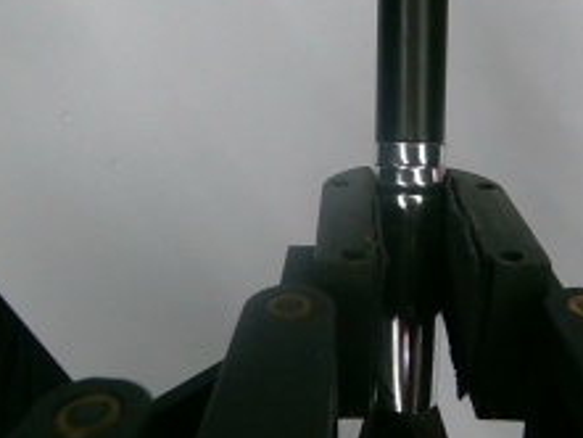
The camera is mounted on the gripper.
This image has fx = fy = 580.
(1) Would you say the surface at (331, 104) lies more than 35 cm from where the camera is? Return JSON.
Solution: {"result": false}
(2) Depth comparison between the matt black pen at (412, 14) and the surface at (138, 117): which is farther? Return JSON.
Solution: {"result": "surface at (138, 117)"}
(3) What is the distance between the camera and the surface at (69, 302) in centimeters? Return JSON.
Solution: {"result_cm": 20.4}
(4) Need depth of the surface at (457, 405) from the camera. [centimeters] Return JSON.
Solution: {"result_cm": 18.9}
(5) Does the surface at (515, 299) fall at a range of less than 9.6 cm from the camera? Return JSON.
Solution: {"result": true}
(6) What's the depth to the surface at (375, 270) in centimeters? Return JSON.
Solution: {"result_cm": 7.4}
